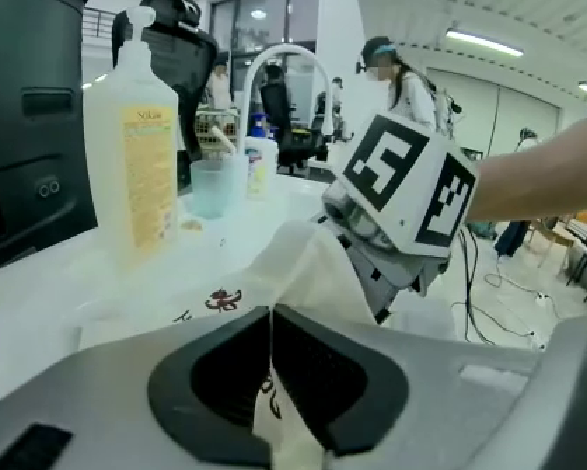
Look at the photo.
what depth is the curved faucet near column 285, row 49 at
(Unit: cm) Leave out the unit. Answer: 32.5
Estimate depth: the spot at pixel column 160, row 121. (Unit: cm) Leave out the unit. Answer: 18.2
Of the spot at pixel column 237, row 333 and the spot at pixel column 356, row 261, which lies nearer to the camera? Answer: spot at pixel column 237, row 333
Tell me how far into the scene the spot at pixel column 385, row 181 sits, measured from the camera. (Unit: cm) Leave out the unit. Answer: 12.3
Which is nearest the camera out of the spot at pixel column 261, row 180 and the spot at pixel column 156, row 98? Answer: spot at pixel column 156, row 98
Find out if the spot at pixel column 294, row 51 is farther than 70 cm from the camera Answer: no
Taking depth into account, what's the distance between the spot at pixel column 237, row 333 and the curved faucet near column 285, row 49 (cm)? Leave out the unit. Answer: 47.4
